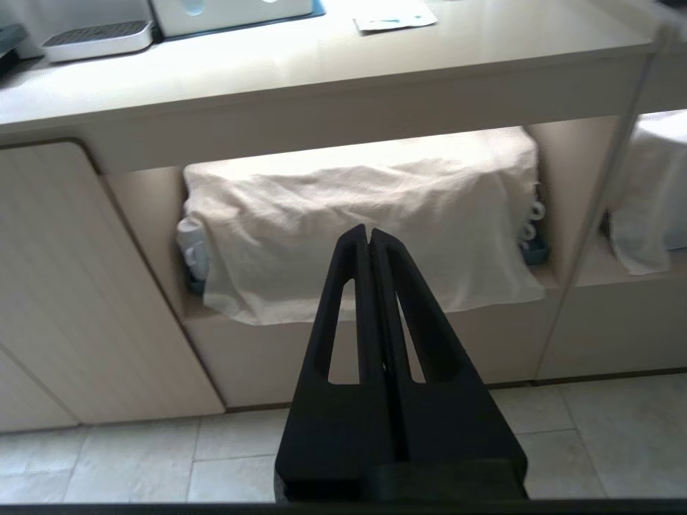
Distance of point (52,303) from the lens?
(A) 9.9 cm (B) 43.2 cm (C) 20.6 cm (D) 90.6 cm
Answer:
(D)
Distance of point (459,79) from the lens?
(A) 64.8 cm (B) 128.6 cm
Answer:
(A)
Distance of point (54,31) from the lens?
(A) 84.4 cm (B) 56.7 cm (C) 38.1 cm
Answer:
(A)
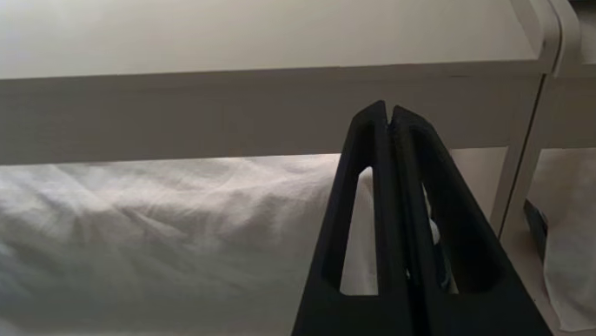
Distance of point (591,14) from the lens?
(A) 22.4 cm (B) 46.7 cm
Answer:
(B)
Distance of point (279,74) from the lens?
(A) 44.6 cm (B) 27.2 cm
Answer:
(A)
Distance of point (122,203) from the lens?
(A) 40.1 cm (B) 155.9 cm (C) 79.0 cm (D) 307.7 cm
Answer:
(C)
